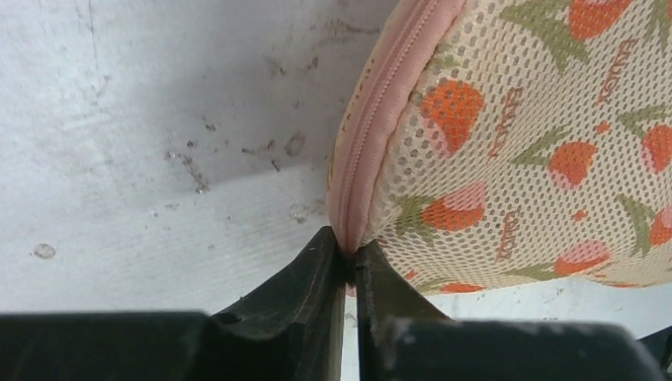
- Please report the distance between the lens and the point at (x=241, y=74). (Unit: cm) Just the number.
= 15.3
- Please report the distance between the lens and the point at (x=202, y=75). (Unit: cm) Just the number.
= 15.0
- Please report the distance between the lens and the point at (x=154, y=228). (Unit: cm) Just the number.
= 17.5
